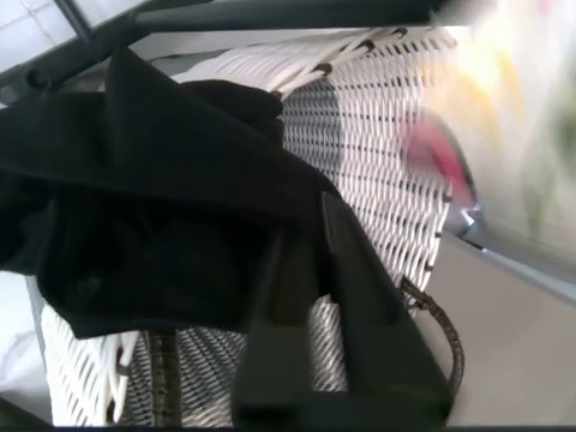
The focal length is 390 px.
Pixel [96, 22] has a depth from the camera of 50.8 centimetres.
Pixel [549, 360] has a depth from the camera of 89.0 centimetres.
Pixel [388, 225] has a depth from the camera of 43.7 centimetres.
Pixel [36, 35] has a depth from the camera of 47.5 centimetres.
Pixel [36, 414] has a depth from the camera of 67.1 centimetres.
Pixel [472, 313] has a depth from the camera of 100.9 centimetres.
